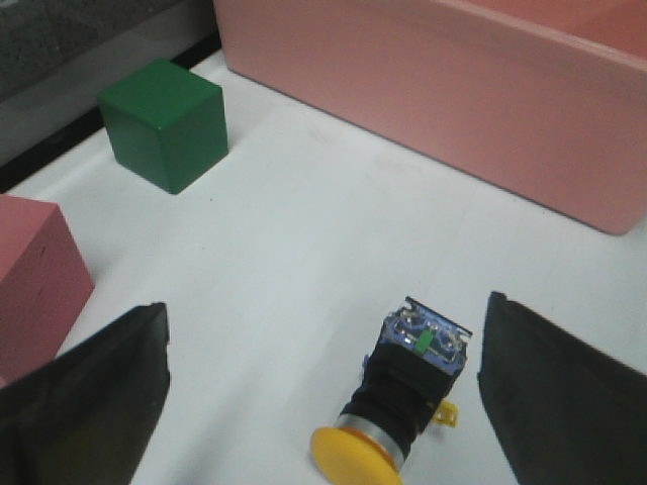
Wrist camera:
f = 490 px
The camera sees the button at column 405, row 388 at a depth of 0.194 metres.
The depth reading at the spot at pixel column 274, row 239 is 0.275 metres.
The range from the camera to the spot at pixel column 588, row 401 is 0.075 metres.
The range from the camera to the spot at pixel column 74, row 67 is 0.283 metres.
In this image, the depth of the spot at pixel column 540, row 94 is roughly 0.254 metres.
